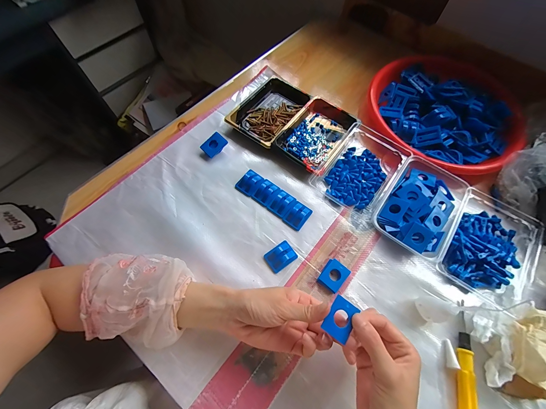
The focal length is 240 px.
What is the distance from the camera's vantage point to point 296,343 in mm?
285

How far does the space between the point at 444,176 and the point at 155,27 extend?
1156 millimetres

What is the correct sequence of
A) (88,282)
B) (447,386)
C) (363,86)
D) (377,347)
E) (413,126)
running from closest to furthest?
(377,347) < (88,282) < (447,386) < (413,126) < (363,86)

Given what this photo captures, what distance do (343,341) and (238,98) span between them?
0.480 metres

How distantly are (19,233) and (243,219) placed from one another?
125.9 cm

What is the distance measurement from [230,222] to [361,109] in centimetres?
37.1

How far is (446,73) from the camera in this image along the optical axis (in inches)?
21.79

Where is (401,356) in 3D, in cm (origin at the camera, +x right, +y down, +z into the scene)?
(13.7, 16.2, 25.6)

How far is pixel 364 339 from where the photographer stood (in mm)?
246

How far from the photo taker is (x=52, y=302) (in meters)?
0.275

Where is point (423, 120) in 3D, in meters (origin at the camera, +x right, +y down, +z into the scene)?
(0.309, -0.172, 0.493)

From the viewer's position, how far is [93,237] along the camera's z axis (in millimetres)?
378

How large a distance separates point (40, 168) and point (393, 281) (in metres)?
1.786

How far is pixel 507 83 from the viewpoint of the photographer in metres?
0.553

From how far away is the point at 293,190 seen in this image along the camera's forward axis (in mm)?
426

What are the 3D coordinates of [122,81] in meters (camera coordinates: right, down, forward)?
(-0.639, -0.520, 1.023)

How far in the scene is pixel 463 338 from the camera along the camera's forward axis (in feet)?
1.092

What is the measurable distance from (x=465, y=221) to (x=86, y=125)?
5.159ft

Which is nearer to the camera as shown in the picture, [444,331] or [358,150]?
[444,331]

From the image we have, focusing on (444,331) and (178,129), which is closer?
(444,331)

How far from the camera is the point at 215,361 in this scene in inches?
12.50

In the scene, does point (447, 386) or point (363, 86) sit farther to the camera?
point (363, 86)

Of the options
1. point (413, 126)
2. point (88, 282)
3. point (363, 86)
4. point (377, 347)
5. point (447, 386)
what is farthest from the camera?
point (363, 86)
